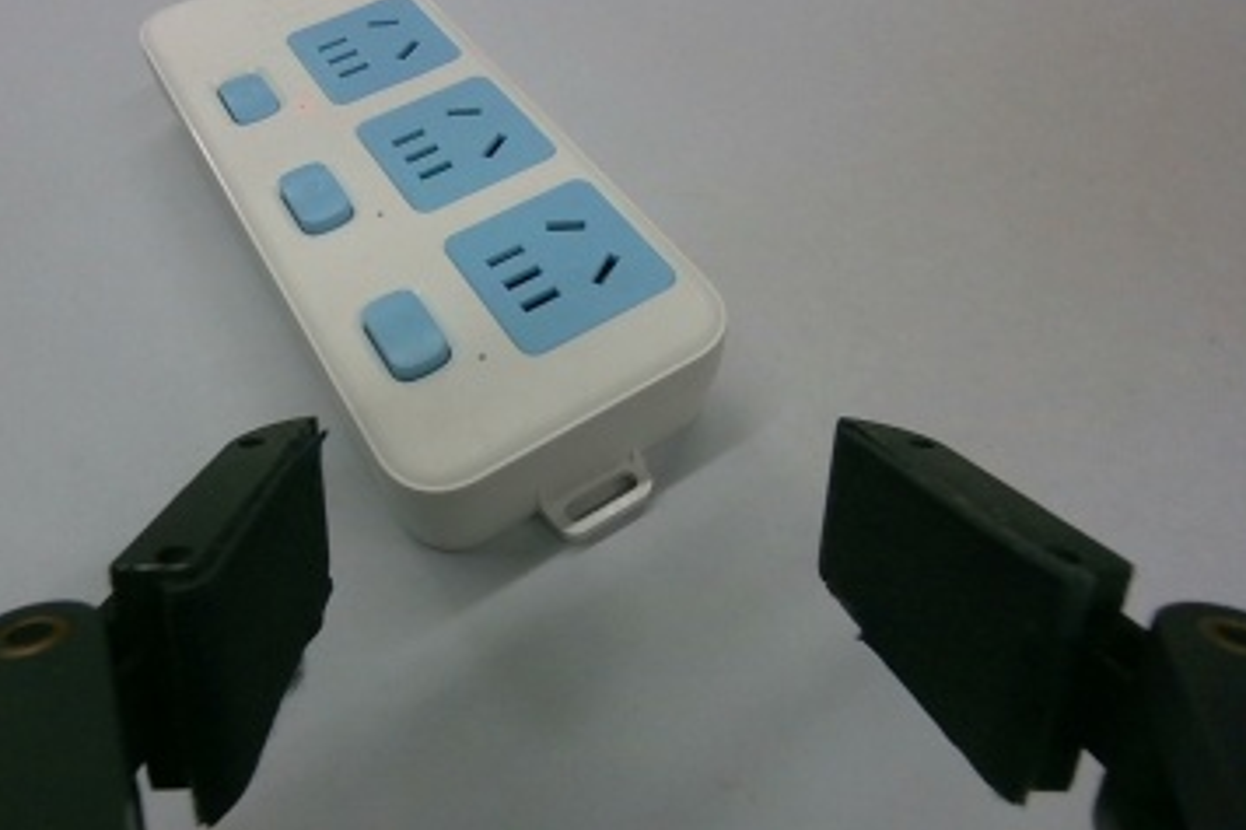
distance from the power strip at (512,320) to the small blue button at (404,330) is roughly 2.0 centimetres
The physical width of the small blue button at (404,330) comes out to 1.2 centimetres.
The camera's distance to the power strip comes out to 14.3 centimetres.
